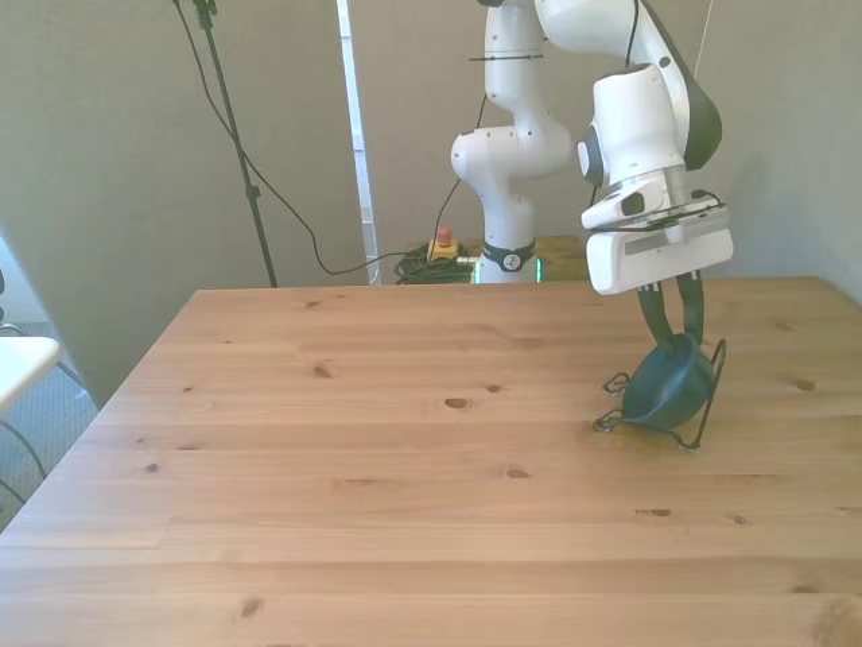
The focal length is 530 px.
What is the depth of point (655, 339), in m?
0.652
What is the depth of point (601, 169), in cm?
67.4
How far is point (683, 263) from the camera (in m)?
0.636
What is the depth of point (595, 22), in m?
0.723
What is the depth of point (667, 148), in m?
0.601
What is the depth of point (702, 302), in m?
0.655
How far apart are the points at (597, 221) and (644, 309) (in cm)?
12.5
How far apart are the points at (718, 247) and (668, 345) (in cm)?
14.1
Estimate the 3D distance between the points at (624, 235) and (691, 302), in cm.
13.5
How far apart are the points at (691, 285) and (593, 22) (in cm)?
38.3
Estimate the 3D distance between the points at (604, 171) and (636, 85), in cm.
11.0
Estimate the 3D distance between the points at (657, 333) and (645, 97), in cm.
27.1
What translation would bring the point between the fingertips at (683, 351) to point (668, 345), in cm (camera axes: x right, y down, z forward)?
-2.8, -0.8, -2.2
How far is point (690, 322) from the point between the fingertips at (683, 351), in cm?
3.7
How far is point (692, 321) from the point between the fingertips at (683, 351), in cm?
3.9
